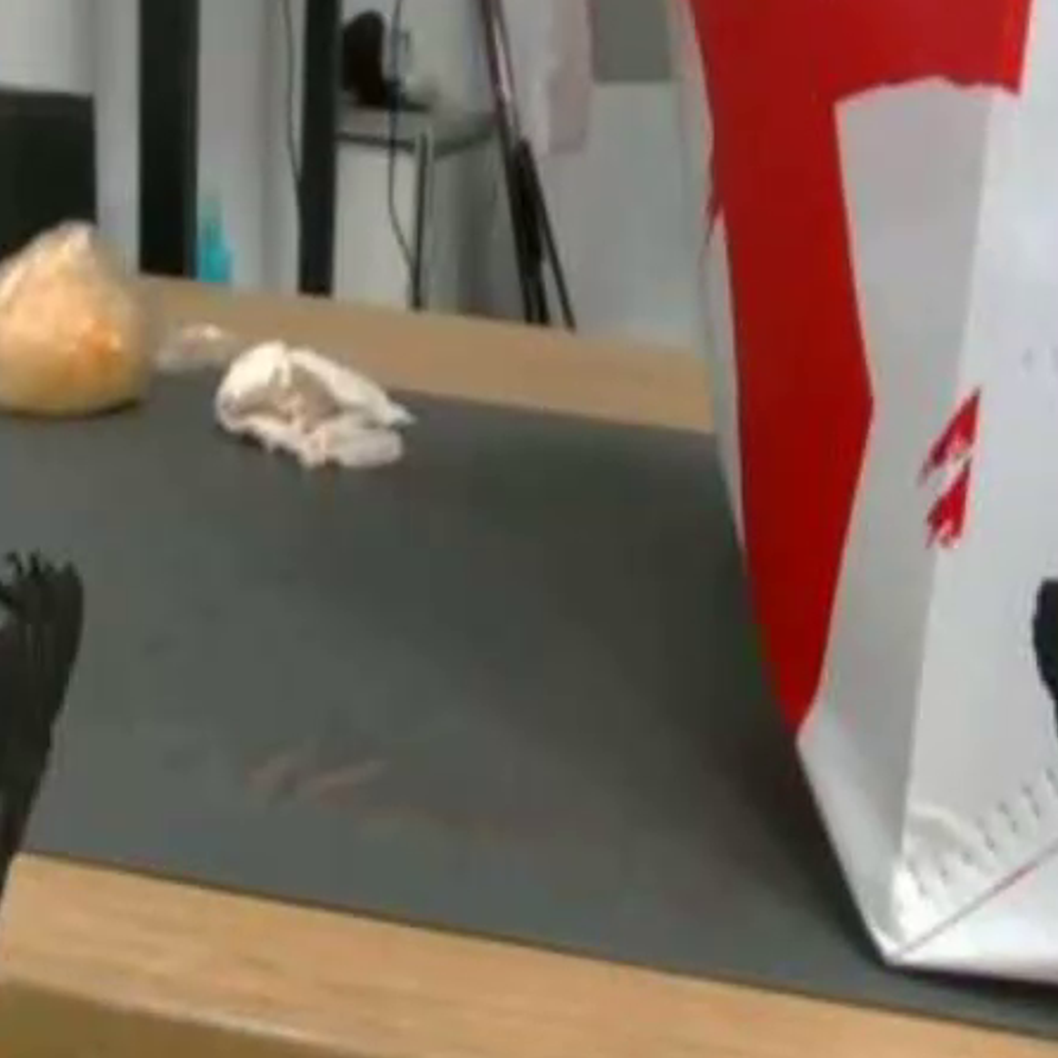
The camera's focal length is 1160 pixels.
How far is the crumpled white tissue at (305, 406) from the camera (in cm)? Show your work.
True size ≈ 8.4 cm
Edges: (226, 372), (402, 449)
Size in pixels = √((402 - 226)² + (449 - 372)²) = 192 px
Distance = focal length × true size / size in pixels = 1160 × 8.4 / 192 = 50.8 cm
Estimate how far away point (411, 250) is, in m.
1.944
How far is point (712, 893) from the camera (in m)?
0.263
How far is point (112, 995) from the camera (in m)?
0.234
